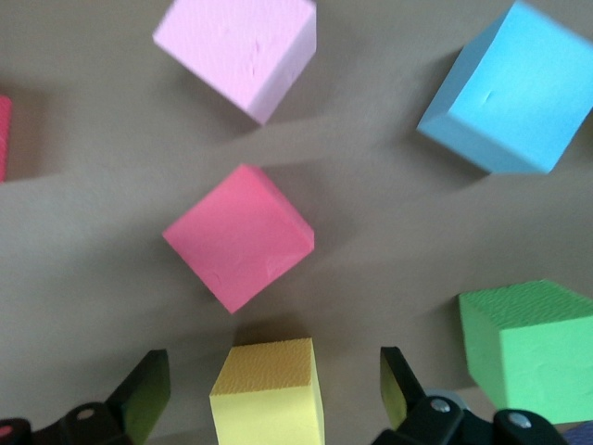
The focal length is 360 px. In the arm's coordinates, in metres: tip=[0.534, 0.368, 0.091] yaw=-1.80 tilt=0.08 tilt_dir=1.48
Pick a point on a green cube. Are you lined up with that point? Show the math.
Green cube: at (528, 333)
Going straight down, the gripper lands at: (292, 290)
Offset right in the image ≈ 0.134 m
Offset up in the image ≈ -0.005 m
Image right, in the arm's axes = (cos(yaw), sin(yaw)) = (cos(-1.80), sin(-1.80)) = (-0.227, -0.974)
Image up, in the arm's axes = (-sin(yaw), cos(yaw)) = (0.974, -0.227)
Move = offset right * image right + offset up * image up = 0.134 * (-0.227, -0.974) + (-0.005) * (0.974, -0.227) = (-0.035, -0.129) m
Goal = tip + move = (0.534, 0.368) + (-0.035, -0.129) = (0.499, 0.239) m
Length of the move = sqrt((-0.035)^2 + (-0.129)^2) = 0.134 m
Lined up (within 0.02 m)? 0.134 >= 0.02, so no
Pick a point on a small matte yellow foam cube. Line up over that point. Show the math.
Small matte yellow foam cube: at (264, 396)
Going straight down, the gripper lands at: (292, 290)
Offset right in the image ≈ -0.011 m
Offset up in the image ≈ -0.044 m
Image right, in the arm's axes = (cos(yaw), sin(yaw)) = (cos(-1.80), sin(-1.80)) = (-0.227, -0.974)
Image up, in the arm's axes = (-sin(yaw), cos(yaw)) = (0.974, -0.227)
Move = offset right * image right + offset up * image up = -0.011 * (-0.227, -0.974) + (-0.044) * (0.974, -0.227) = (-0.040, 0.021) m
Goal = tip + move = (0.534, 0.368) + (-0.040, 0.021) = (0.494, 0.389) m
Length of the move = sqrt((-0.040)^2 + 0.021^2) = 0.045 m
Lined up to begin with (within 0.02 m)? 0.045 >= 0.02, so no
